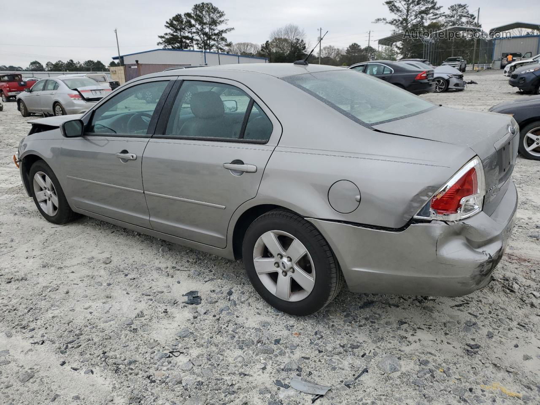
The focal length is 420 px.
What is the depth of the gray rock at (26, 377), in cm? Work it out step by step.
Edges: (18, 380), (33, 372)
Physical size ≈ 9.3 cm
Apparent size = √((33 - 18)² + (380 - 372)²) = 17 px
Depth = focal length · physical size / apparent size = 420 · 9.3 / 17 = 229.8 cm
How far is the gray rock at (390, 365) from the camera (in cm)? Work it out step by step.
Edges: (377, 366), (401, 366)
Physical size ≈ 13.0 cm
Apparent size = 401 - 377 = 24 px
Depth = focal length · physical size / apparent size = 420 · 13.0 / 24 = 227.5 cm
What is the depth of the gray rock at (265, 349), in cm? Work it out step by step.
Edges: (257, 348), (273, 350)
Physical size ≈ 9.8 cm
Apparent size = √((273 - 257)² + (350 - 348)²) = 16 px
Depth = focal length · physical size / apparent size = 420 · 9.8 / 16 = 257.2 cm
